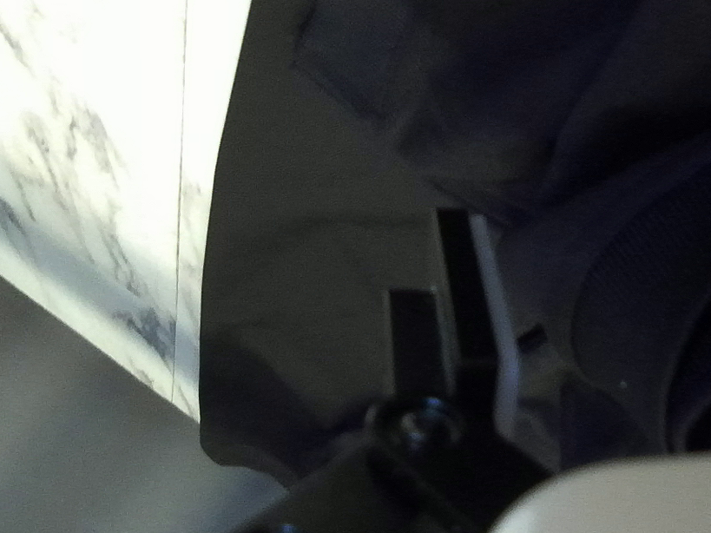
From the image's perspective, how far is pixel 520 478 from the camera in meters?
0.094

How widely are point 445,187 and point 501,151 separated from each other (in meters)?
0.029

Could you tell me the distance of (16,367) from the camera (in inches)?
27.97

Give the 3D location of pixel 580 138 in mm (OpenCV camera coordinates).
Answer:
(46, -26, 193)

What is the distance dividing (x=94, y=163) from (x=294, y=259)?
124 millimetres

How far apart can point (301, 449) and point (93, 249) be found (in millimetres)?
164

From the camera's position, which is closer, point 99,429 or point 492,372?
point 492,372

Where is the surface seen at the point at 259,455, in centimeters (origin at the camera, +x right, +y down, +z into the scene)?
(-6.2, 12.1, 60.4)

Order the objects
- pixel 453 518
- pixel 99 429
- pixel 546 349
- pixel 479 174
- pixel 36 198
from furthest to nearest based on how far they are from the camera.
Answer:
pixel 99 429 → pixel 36 198 → pixel 546 349 → pixel 479 174 → pixel 453 518

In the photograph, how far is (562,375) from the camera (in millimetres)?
314

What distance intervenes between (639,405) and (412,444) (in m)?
0.091

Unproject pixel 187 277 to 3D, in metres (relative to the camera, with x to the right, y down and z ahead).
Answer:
(-0.085, 0.005, 0.476)

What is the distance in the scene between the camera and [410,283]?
0.331 metres

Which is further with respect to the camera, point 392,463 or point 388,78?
point 388,78

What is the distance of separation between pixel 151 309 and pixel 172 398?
13.9cm

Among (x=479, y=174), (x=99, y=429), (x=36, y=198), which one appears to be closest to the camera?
(x=479, y=174)

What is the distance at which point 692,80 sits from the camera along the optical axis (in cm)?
16.9

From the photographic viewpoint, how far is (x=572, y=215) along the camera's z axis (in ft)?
0.635

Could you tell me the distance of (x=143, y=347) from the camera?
0.624 m

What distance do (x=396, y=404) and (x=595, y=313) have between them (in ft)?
0.278

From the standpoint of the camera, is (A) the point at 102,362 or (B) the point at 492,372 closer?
(B) the point at 492,372

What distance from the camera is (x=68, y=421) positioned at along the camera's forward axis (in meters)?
0.701

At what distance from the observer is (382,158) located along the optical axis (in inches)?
11.06
